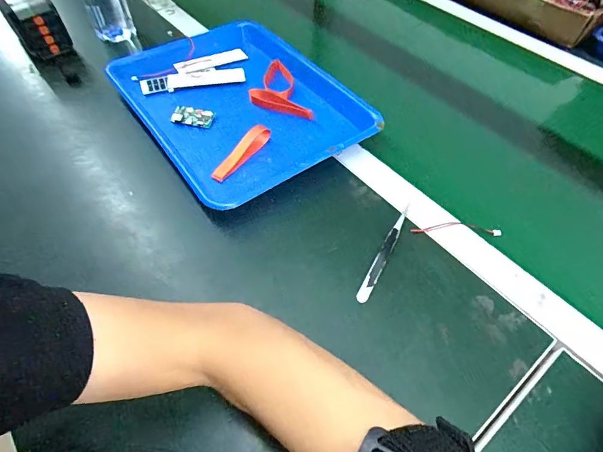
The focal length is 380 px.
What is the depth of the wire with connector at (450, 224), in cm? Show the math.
Edges: (411, 228), (501, 232)
Actual size across the line of sight ≈ 9.9 cm
Size in the image = √((501 − 411)² + (232 − 228)²) = 90 px
Distance = focal length × actual size / size in the image = 380 × 9.9 / 90 = 41.8 cm
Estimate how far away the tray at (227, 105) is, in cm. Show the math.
Edges: (196, 196), (370, 105)
Actual size across the line of sight ≈ 25.8 cm
Size in the image = √((370 − 196)² + (196 − 105)²) = 196 px
Distance = focal length × actual size / size in the image = 380 × 25.8 / 196 = 50.0 cm
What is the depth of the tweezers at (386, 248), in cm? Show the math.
Edges: (409, 205), (359, 303)
Actual size across the line of sight ≈ 11.2 cm
Size in the image = √((409 − 359)² + (303 − 205)²) = 110 px
Distance = focal length × actual size / size in the image = 380 × 11.2 / 110 = 38.7 cm
